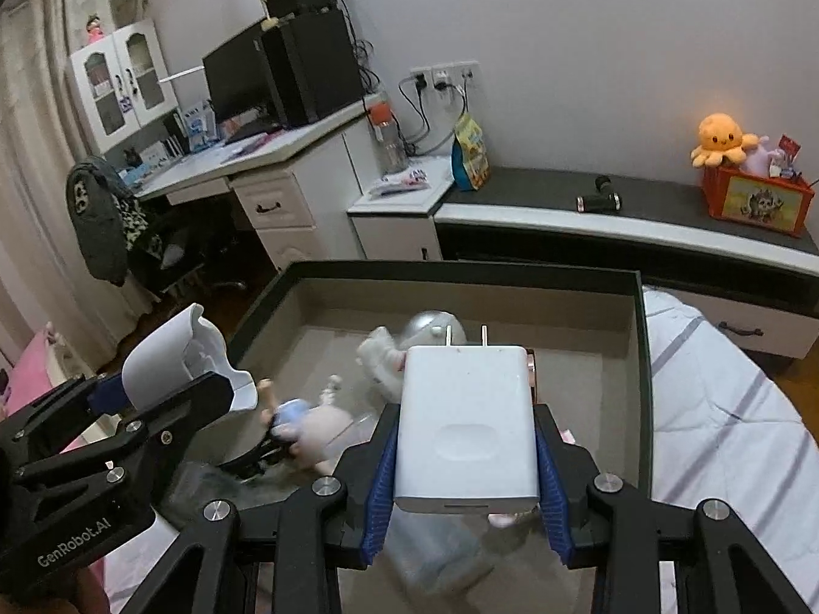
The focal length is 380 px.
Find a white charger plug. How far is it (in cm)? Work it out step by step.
Pixel: (465, 441)
Endpoints: (399, 420), (533, 420)
Size in pixels = 533 - 399 = 134 px
True size ≈ 3.7 cm
Depth = focal length × true size / size in pixels = 380 × 3.7 / 134 = 10.5 cm
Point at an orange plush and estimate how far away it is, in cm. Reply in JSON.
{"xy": [722, 139], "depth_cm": 73.4}
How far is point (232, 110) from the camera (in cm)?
120.2
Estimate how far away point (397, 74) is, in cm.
110.1
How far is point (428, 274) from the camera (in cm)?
27.0
